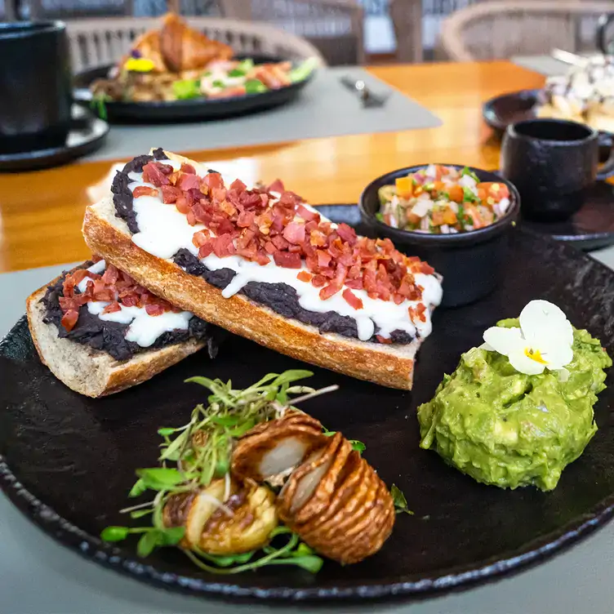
Prompt: is the bread slice with toppings at <244, 306> thinner than 5cm across
Answer yes or no.
Response: No.

Prompt: Please identify which of the guacamole scoop at <514, 416> and the melted white cheese at <180, 236> is nearest the camera. Use a full sentence.
Response: Checking the guacamole scoop at <514, 416> against the melted white cheese at <180, 236>, the one with less depth is the guacamole scoop.

Prompt: How big is the melted white cheese at <180, 236> along its longest side? Use a full sentence.
Response: The span of the melted white cheese at <180, 236> along its longest direction is 14.7cm.

Prompt: Pick the farther one: the bread slice with toppings at <244, 306> or the green salad garnish at <213, 463>. Use a full sentence.
Response: Checking the bread slice with toppings at <244, 306> against the green salad garnish at <213, 463>, the farther from the camera turns out to be the bread slice with toppings.

Prompt: length the bread slice with toppings at <244, 306> please
Use a full sentence.
Response: The maximum extent of the bread slice with toppings at <244, 306> is roughly 17.0cm.

